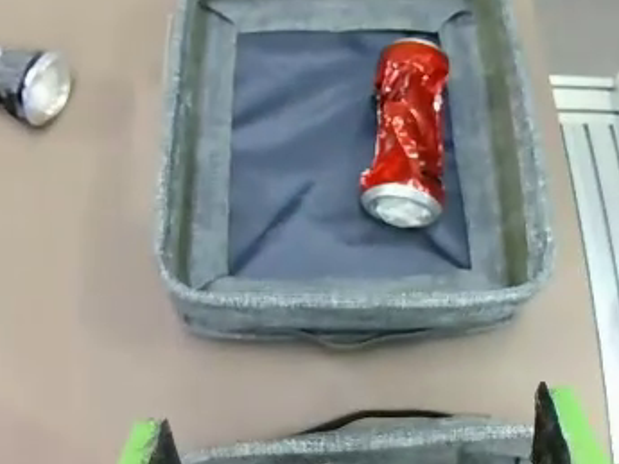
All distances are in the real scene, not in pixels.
Straight-line distance, the spot at pixel <45, 228> to the spot at pixel <101, 334>: 3.6 inches.
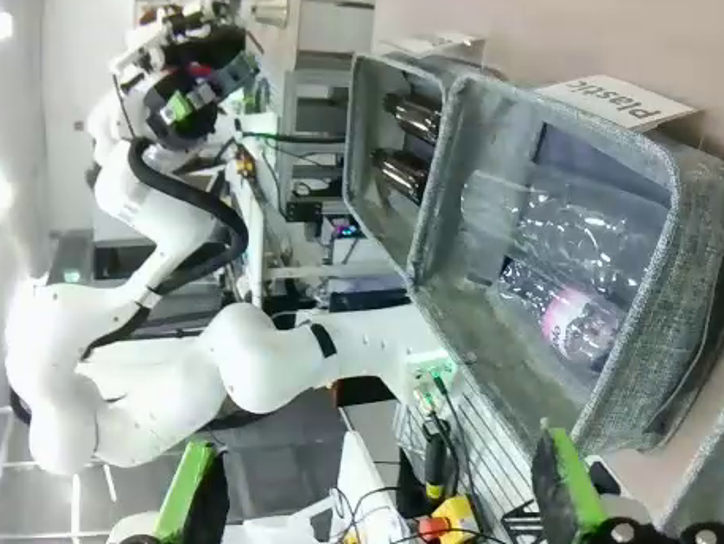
Straight-line distance, the spot at pixel <612, 186> to the spot at pixel <658, 232>: 2.3 inches.
